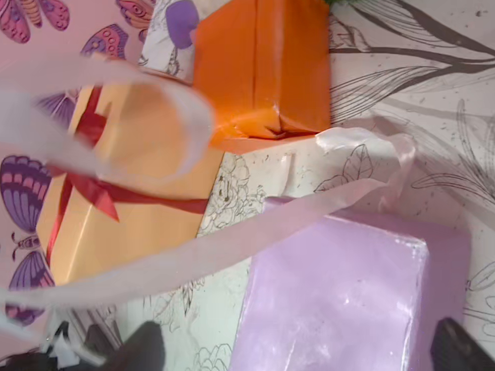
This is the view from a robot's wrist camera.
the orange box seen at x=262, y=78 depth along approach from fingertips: 22.5 centimeters
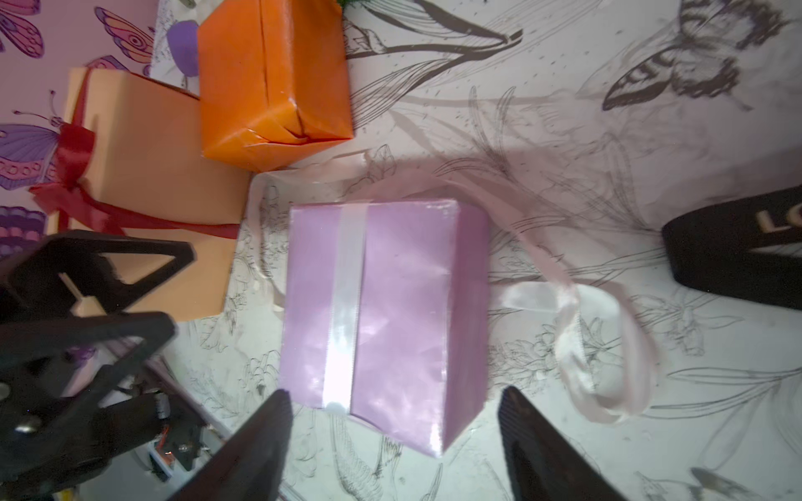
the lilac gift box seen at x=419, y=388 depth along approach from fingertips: 4.4 centimeters
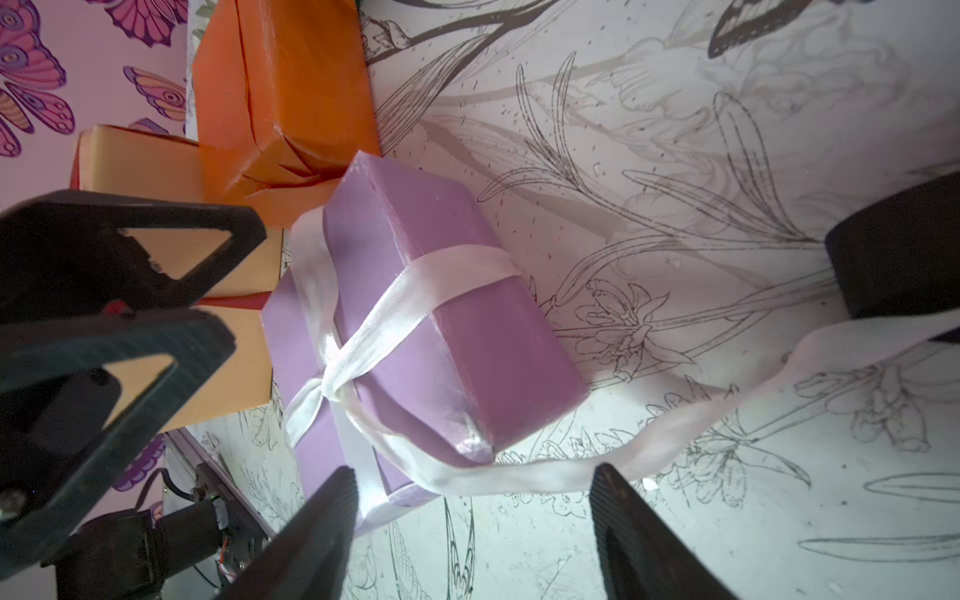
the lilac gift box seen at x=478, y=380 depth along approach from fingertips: 3.3 centimeters
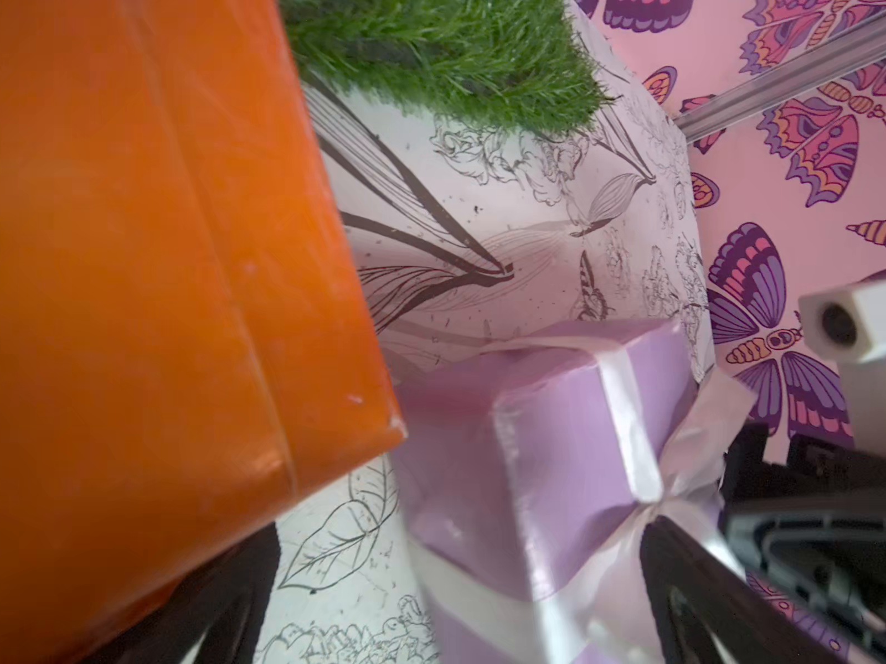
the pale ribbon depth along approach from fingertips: 0.6 centimeters
